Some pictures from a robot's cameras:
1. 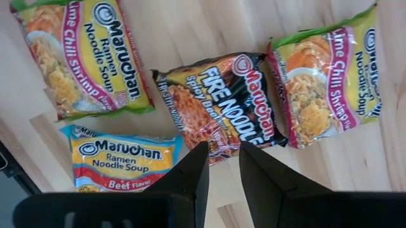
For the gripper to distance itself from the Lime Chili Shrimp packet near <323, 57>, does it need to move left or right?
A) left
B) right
A
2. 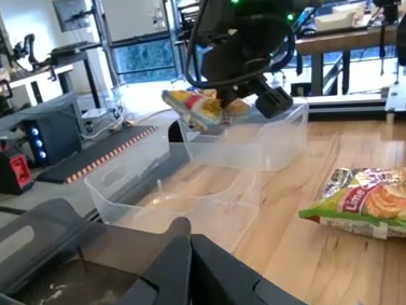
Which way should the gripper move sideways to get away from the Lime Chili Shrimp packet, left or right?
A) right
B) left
B
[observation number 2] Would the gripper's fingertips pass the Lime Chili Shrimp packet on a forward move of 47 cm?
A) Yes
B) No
A
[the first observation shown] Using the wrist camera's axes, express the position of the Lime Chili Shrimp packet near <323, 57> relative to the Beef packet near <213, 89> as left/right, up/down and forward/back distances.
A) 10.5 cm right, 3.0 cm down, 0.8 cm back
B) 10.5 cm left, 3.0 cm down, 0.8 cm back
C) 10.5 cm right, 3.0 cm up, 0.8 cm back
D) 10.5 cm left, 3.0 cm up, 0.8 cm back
C
